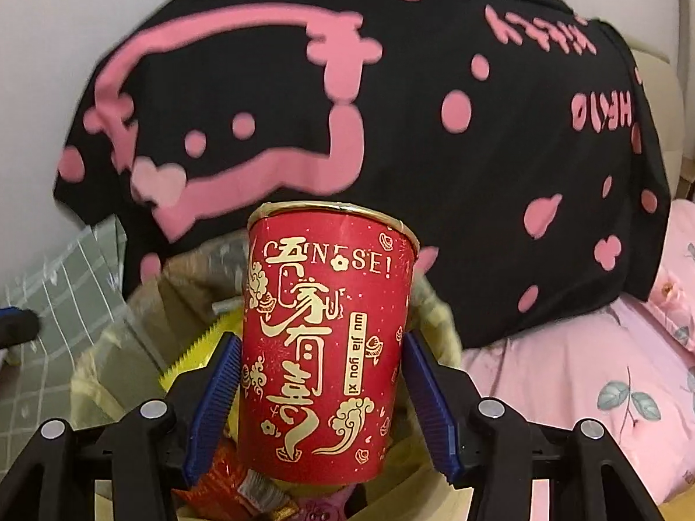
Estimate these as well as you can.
<question>Would the red cup at pixel x=329, y=274 make it through a 3 cm-wide passage? (yes/no)</question>
<answer>No</answer>
<question>depth of the red cup at pixel x=329, y=274
Report lengths in centimeters.</question>
<answer>10</answer>
